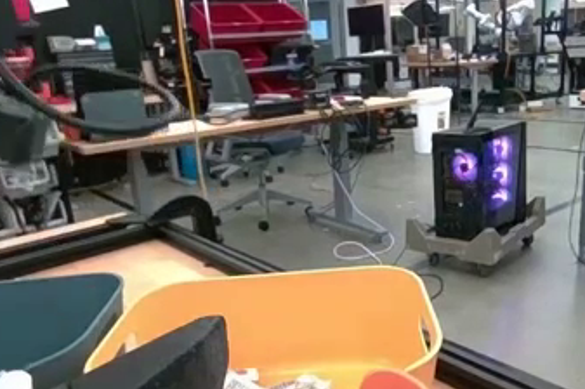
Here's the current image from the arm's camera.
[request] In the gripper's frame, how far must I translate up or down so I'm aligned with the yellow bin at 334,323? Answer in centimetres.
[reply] down 16.3 centimetres
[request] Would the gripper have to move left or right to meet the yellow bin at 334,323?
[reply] left
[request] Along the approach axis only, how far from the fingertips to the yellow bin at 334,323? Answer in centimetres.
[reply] 29.6 centimetres
